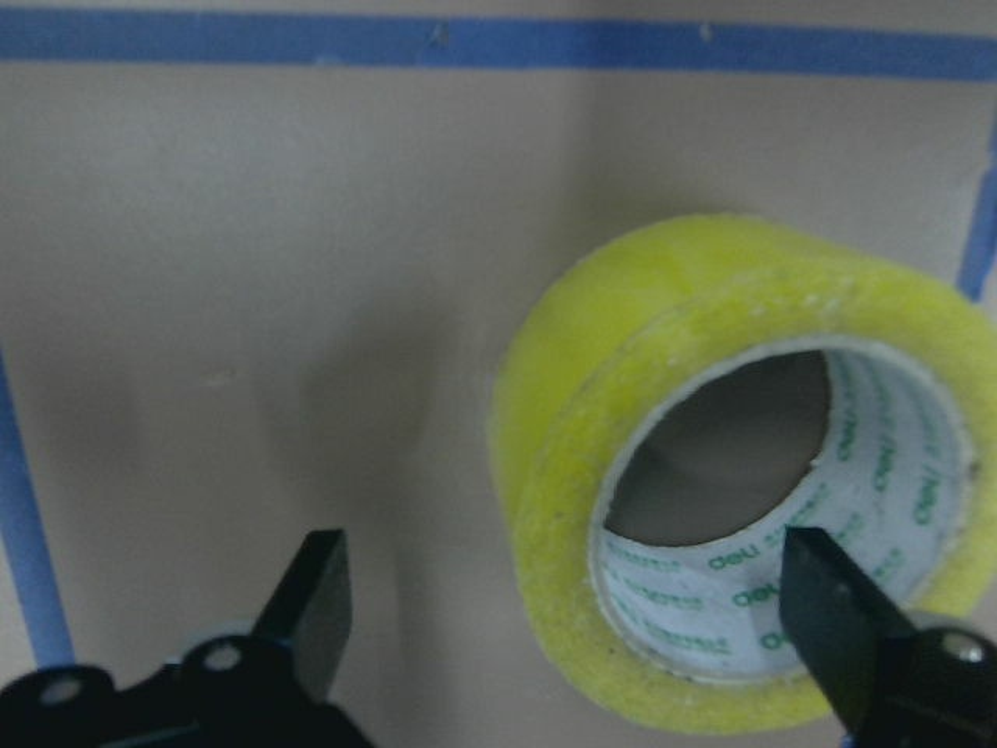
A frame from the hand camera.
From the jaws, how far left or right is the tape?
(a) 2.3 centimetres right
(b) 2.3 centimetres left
(a)
